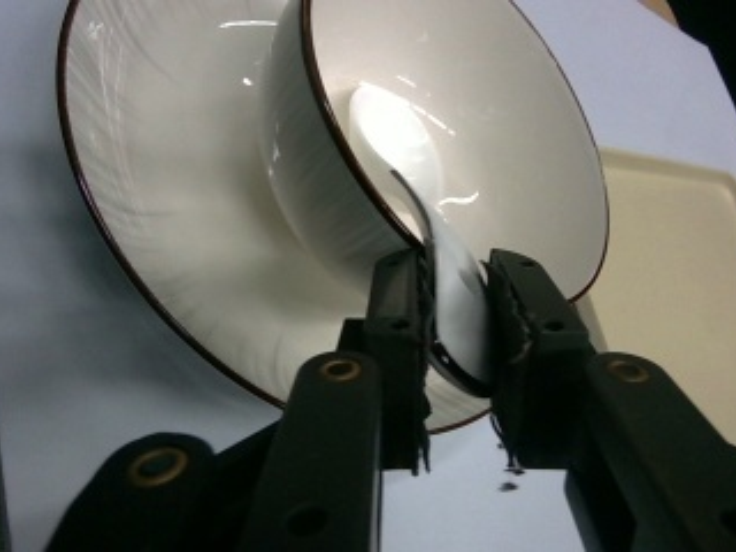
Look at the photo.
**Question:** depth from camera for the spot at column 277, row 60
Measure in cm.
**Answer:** roughly 11.2 cm

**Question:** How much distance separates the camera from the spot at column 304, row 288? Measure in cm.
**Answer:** roughly 15.7 cm

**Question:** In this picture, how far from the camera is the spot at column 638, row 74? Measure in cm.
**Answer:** roughly 44.6 cm

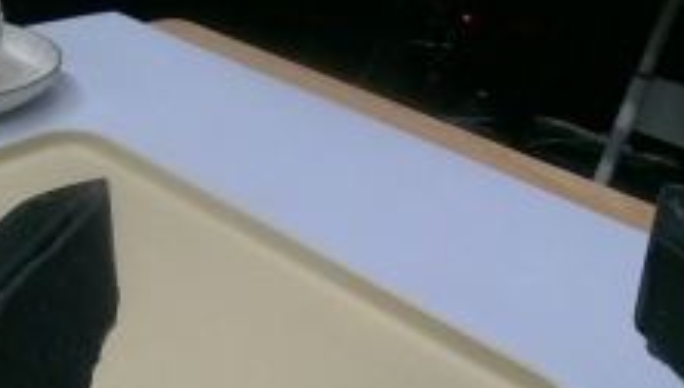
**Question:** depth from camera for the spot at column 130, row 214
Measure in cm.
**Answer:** roughly 39.9 cm

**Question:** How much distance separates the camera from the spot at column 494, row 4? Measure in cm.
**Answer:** roughly 189.7 cm

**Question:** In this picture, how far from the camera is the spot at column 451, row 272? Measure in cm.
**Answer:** roughly 40.6 cm

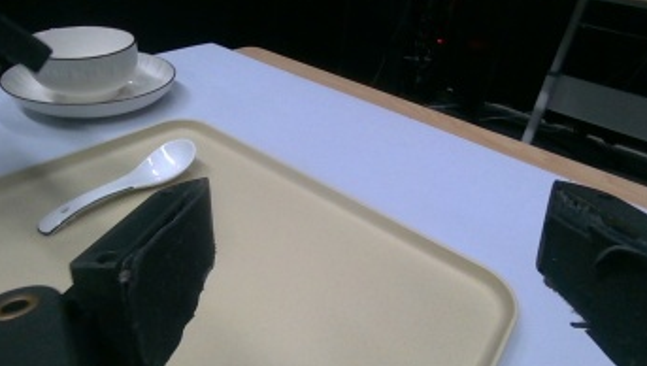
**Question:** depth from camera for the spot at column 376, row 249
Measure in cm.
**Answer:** roughly 31.6 cm

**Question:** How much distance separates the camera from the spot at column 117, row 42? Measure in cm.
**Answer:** roughly 49.1 cm

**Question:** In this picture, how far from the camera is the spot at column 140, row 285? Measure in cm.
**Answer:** roughly 6.8 cm

